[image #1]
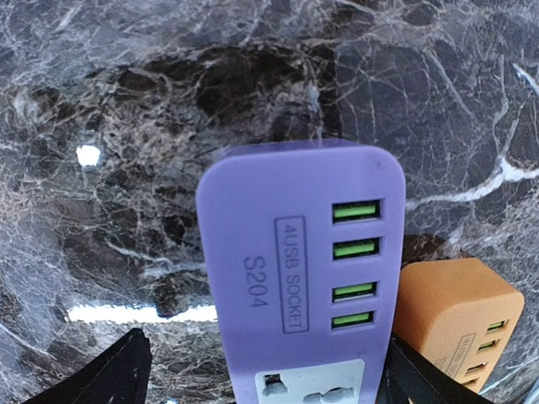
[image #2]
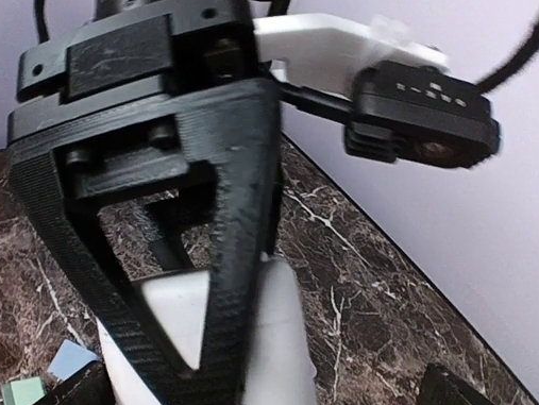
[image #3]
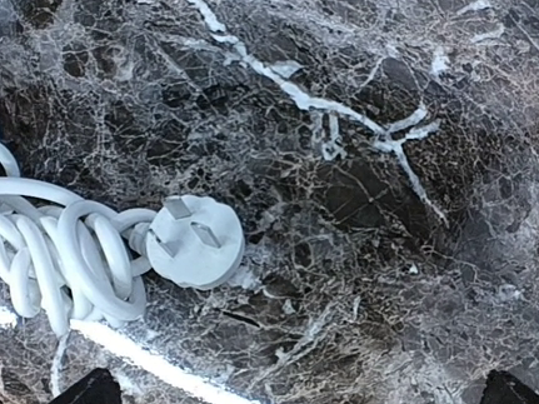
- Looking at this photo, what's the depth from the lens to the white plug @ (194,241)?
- 143 millimeters.
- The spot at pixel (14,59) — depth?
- 189 millimeters.
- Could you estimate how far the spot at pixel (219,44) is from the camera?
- 189 millimeters.
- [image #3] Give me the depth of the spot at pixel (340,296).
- 190 millimeters.
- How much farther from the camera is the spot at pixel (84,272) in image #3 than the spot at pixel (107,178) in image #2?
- 70 millimeters.
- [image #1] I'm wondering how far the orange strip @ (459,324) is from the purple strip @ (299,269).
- 61 millimeters.
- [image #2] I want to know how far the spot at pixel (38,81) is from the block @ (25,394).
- 331 millimeters.
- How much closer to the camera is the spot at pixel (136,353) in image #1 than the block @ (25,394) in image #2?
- 174 millimeters.
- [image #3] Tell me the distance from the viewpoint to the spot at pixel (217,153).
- 189 millimeters.
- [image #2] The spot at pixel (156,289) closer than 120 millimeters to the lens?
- Yes.
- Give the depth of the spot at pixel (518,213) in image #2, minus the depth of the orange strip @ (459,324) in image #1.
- 379 millimeters.
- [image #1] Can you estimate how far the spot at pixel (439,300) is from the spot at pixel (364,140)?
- 58 millimeters.
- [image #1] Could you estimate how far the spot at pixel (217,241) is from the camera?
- 64 millimeters.
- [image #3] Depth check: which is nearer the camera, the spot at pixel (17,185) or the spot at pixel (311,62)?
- The spot at pixel (17,185).
